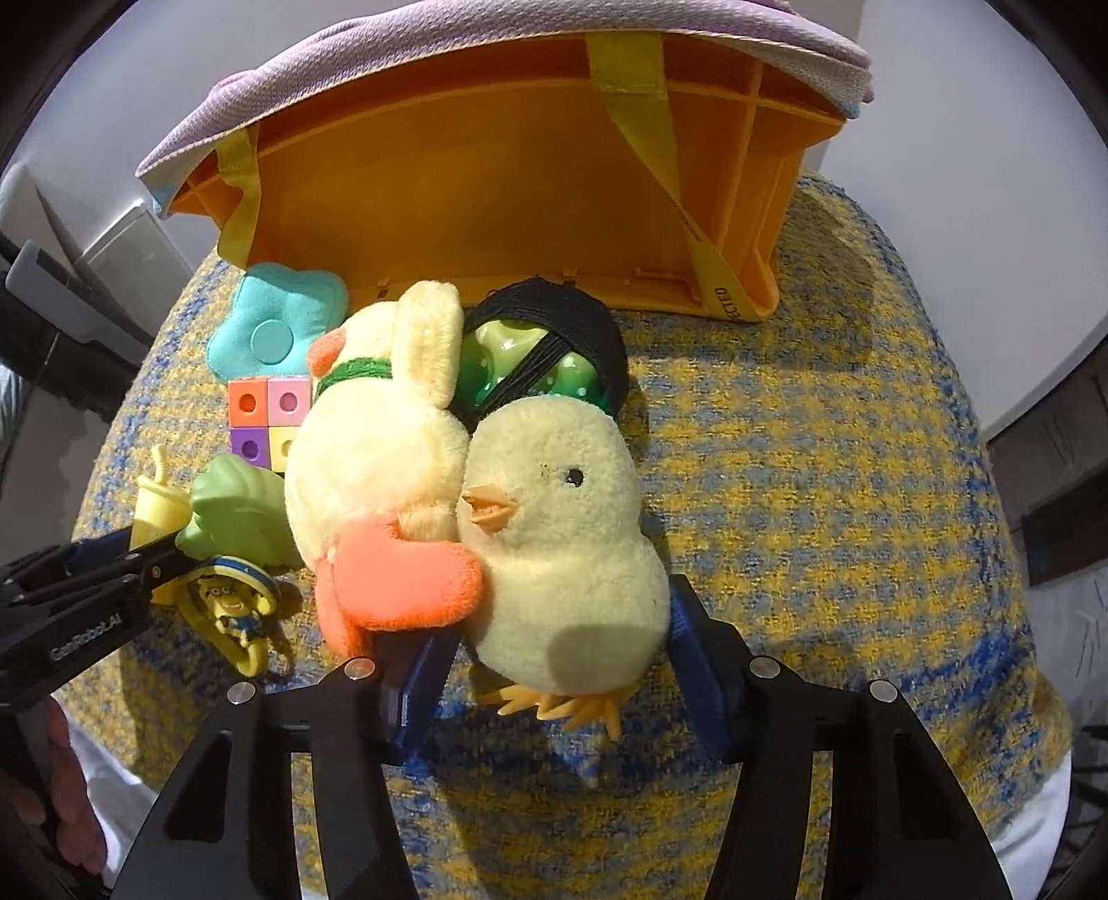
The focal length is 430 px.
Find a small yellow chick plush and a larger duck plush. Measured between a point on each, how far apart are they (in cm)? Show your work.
Small yellow chick plush: pixel (568, 541), depth ≈ 8.5 cm
Larger duck plush: pixel (374, 478), depth ≈ 9.6 cm
Offset in the image plane ≈ 4.8 cm
Depth offset = 9.6 − 8.5 = 1.1 cm
Straight-line distance = √(offset in the image plane² + depth offset²) = √(4.8² + 1.1²) = 4.9 cm
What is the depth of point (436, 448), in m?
0.103
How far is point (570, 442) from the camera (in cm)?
8.9
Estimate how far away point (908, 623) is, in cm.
12.0
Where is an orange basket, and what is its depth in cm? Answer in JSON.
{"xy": [485, 180], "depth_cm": 13.1}
